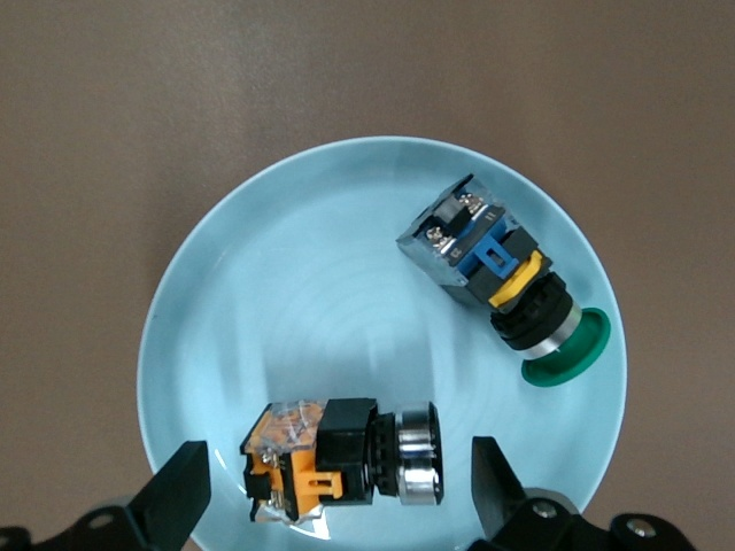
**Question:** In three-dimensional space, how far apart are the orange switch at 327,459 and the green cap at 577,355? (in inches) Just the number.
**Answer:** 3.7

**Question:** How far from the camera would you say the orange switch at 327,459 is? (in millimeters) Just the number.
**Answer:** 145

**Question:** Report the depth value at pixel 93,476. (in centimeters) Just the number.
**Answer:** 17.7

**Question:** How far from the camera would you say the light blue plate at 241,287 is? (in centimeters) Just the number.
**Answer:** 17.6

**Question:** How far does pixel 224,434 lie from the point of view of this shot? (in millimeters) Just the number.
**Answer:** 178

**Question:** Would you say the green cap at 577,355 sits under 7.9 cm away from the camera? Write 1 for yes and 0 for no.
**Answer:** 0

